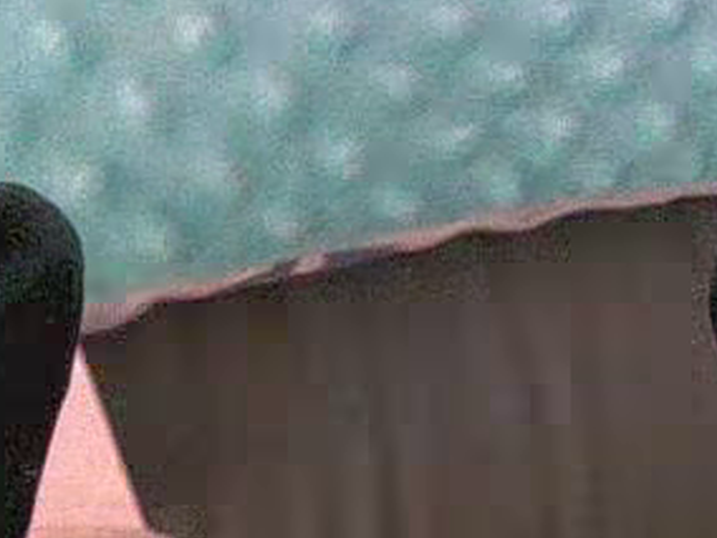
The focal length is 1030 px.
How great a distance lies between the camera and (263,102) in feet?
0.65

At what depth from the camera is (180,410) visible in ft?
0.81

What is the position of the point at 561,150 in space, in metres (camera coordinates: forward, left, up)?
(0.231, -0.046, 0.027)

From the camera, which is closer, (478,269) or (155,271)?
(155,271)

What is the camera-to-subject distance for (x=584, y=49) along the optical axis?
224mm

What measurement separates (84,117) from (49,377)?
10.3 centimetres

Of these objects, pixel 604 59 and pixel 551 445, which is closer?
pixel 604 59

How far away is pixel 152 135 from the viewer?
0.625 feet

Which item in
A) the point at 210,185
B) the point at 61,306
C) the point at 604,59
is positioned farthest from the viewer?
the point at 604,59

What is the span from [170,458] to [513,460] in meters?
0.09

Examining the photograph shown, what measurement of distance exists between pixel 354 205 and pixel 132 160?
49 mm

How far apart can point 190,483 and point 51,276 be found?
16.6 cm

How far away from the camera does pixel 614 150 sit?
0.778 ft

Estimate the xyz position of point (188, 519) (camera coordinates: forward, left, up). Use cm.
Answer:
(24.9, 4.1, -6.0)

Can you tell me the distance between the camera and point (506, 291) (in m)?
0.28

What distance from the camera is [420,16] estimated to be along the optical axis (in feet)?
0.69

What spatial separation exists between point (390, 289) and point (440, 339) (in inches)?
0.75

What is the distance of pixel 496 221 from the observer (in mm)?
241

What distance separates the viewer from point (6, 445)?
0.266 ft

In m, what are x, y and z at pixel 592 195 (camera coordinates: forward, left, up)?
(0.246, -0.056, 0.018)

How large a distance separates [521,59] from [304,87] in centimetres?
5.1

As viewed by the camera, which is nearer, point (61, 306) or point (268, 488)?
point (61, 306)

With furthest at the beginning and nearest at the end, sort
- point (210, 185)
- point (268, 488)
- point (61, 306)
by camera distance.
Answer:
point (268, 488) → point (210, 185) → point (61, 306)
